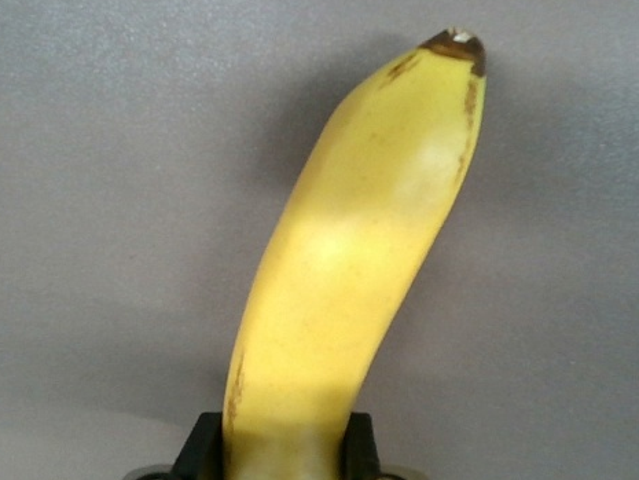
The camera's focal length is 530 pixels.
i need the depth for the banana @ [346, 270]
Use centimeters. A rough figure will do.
12 centimeters.
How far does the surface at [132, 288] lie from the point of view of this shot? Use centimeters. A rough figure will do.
17 centimeters.
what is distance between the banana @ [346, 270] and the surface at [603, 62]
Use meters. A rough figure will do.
0.09 meters.
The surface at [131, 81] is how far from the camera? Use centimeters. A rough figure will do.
15 centimeters.
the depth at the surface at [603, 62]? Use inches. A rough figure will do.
6 inches.
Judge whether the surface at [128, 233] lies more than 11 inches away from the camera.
No.
